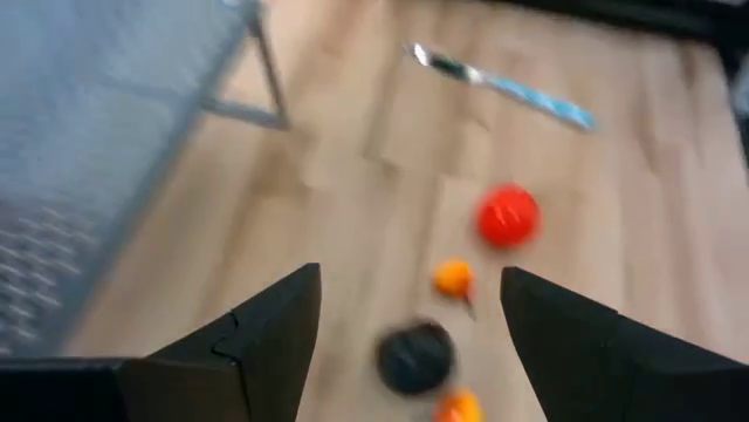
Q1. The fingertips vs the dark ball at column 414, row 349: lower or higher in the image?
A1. higher

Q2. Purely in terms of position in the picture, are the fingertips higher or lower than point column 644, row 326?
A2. higher

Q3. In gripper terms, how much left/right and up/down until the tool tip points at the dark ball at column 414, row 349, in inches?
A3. 0.5 inches to the right and 4.5 inches down

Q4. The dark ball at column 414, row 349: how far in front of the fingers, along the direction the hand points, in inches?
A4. 4.3 inches

